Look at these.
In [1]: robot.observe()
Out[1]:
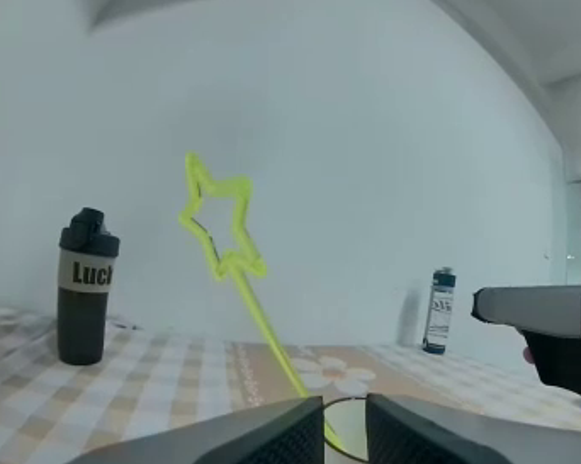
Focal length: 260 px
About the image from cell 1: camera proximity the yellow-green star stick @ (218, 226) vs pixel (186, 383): pixel (186, 383)
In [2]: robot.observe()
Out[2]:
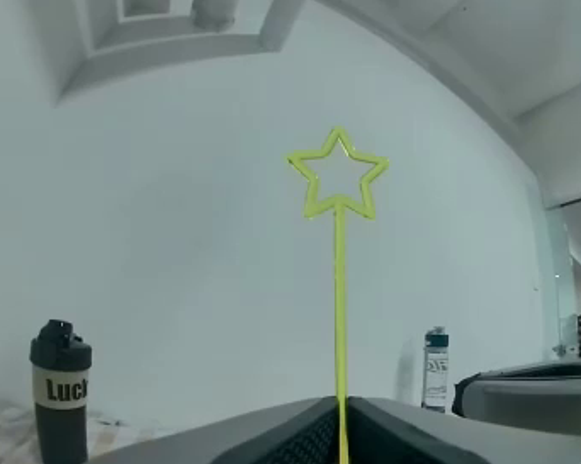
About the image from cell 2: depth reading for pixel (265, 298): 23.4in
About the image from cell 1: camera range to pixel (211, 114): 24.2in
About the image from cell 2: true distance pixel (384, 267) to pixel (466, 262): 18.6in
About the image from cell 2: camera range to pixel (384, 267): 29.1in
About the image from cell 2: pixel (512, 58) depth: 66.5in
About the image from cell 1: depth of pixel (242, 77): 25.4in
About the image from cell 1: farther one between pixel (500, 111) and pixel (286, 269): pixel (500, 111)
